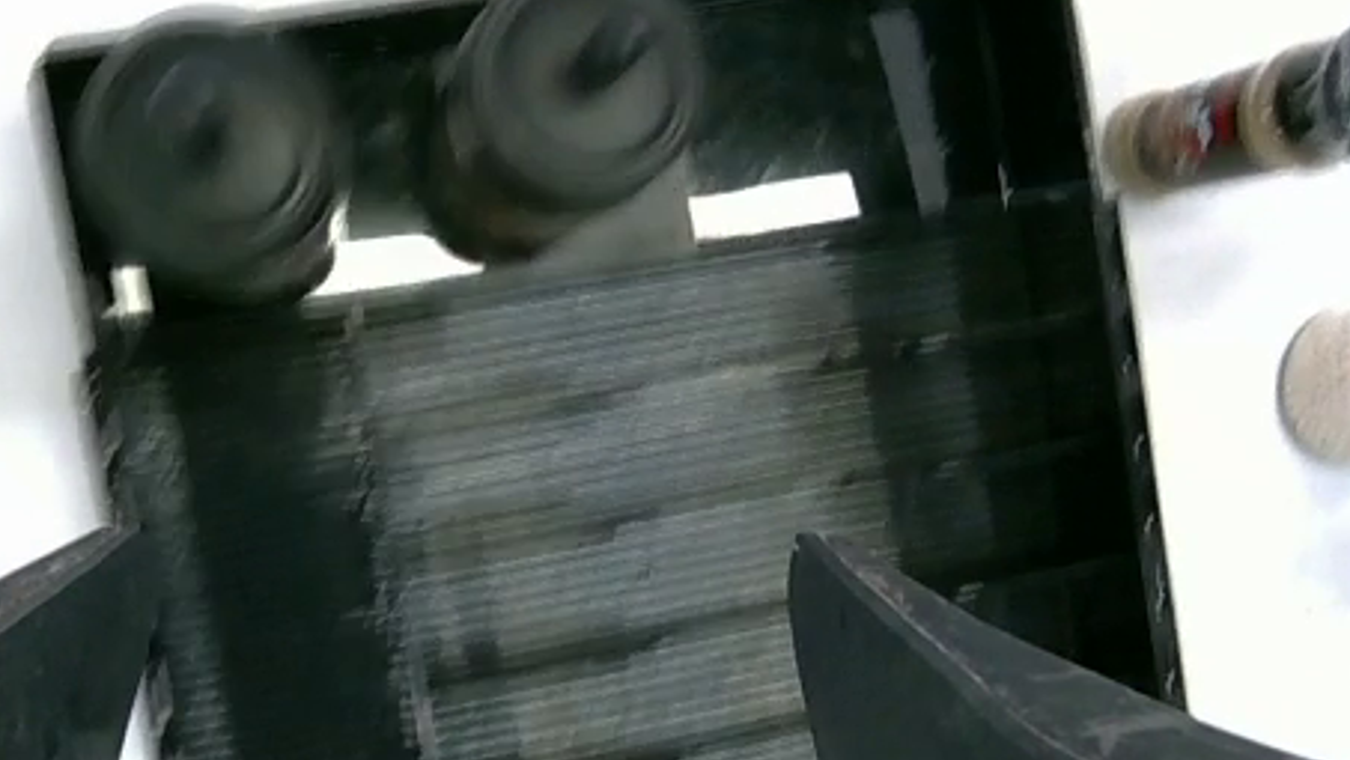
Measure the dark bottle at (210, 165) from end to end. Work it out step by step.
Physical span: about 6.7 cm
Opposite edges: (210, 19), (210, 299)
Apparent span = 299 - 19 = 280 px
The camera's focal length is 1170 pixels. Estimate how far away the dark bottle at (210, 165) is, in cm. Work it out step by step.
Distance from the camera = focal length * physical span / apparent span = 1170 * 6.7 / 280 = 28.0 cm
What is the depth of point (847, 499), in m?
0.412
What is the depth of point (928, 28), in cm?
41.6
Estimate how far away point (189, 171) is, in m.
0.279
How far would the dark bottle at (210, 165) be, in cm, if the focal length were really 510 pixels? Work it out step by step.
Distance from the camera = focal length * physical span / apparent span = 510 * 6.7 / 280 = 12.2 cm
